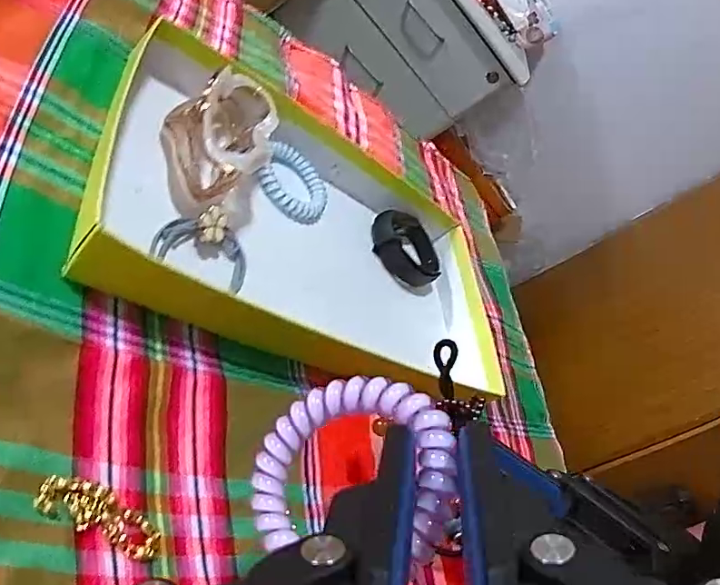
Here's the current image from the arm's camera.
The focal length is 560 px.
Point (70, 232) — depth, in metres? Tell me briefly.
The camera's distance to point (70, 232) comes out to 0.206 meters.
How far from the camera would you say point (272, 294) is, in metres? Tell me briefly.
The camera sees point (272, 294) at a depth of 0.284 meters.
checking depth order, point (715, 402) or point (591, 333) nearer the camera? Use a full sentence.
Between point (715, 402) and point (591, 333), the one more in the foreground is point (715, 402).
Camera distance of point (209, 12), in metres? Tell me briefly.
The camera's distance to point (209, 12) comes out to 0.347 meters.
